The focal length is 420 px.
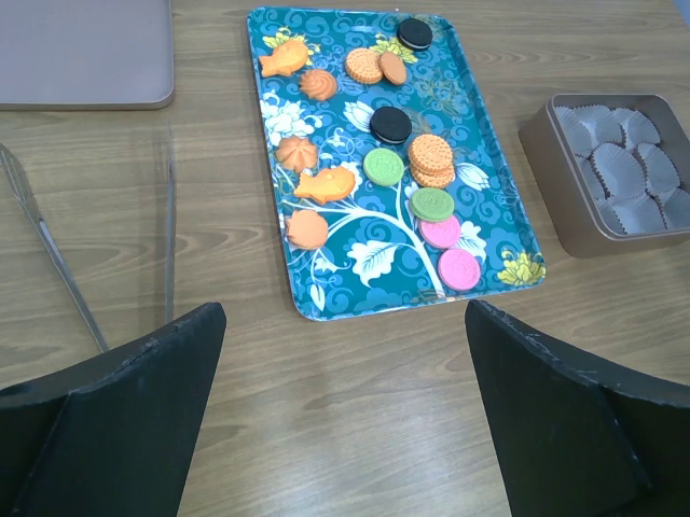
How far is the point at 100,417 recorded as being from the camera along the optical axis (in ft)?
0.249

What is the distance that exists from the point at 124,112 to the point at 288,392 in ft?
1.026

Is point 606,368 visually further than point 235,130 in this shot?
No

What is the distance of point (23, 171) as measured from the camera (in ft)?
1.204

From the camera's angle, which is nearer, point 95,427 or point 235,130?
point 95,427

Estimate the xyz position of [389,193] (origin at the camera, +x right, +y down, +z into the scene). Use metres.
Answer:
(0.043, -0.072, 0.440)

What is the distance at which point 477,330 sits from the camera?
138mm

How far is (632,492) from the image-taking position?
67mm

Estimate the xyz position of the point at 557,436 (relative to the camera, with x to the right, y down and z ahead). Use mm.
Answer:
(43, 36, 86)

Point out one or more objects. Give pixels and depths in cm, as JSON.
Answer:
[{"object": "flat brown lid", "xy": [86, 54], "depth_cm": 41.9}]

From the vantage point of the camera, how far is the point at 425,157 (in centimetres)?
43.8

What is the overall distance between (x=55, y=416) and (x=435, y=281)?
1.227ft

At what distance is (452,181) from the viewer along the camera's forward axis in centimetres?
46.5

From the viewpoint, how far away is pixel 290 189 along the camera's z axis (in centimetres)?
41.5

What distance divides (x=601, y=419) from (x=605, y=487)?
0.46 inches

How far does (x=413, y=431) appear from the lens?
0.362 m

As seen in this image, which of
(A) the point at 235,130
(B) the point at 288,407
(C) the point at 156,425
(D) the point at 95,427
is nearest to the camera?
(D) the point at 95,427

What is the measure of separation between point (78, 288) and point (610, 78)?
0.720 metres
